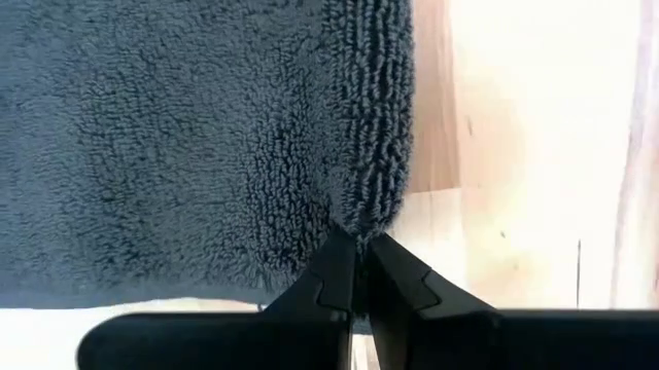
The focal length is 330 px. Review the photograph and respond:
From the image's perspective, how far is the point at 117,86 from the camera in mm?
122

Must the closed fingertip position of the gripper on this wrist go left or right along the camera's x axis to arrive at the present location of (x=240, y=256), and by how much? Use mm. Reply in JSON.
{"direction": "left", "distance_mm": 44}

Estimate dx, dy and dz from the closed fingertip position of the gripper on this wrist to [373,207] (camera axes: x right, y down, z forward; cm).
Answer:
(0.4, -1.2, -0.2)

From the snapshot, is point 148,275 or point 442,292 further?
point 148,275

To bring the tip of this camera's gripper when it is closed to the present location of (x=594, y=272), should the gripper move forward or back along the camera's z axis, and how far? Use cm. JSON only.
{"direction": "forward", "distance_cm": 2.9}

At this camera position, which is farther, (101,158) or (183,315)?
(101,158)

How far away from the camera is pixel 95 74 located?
0.12m

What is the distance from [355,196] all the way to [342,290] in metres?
0.05

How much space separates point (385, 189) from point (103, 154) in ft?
0.35

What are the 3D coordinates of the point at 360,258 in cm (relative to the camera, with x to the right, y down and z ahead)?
(0.8, 1.9, 8.9)

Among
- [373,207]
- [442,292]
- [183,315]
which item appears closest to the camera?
[183,315]

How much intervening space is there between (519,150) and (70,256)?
0.18 m

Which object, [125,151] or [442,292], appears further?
[125,151]

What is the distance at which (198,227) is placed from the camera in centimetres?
12.7

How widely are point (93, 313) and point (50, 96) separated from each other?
0.09m

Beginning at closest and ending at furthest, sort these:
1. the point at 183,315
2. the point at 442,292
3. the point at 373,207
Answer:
the point at 183,315 < the point at 442,292 < the point at 373,207

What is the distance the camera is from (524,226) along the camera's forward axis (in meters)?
0.14

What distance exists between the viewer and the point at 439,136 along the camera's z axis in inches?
5.08

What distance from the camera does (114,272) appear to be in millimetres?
134

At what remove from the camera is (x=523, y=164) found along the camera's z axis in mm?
130

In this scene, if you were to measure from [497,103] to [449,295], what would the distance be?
9.2cm

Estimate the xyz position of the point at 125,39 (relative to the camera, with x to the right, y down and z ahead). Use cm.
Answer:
(-7.4, -5.3, 11.9)

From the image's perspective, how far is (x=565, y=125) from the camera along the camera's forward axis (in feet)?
0.42

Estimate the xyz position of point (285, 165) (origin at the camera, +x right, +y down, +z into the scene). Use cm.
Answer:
(-1.5, -0.7, 11.9)

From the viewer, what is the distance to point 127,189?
5.05 inches

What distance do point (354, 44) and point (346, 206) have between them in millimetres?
52

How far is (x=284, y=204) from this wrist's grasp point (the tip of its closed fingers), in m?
0.03
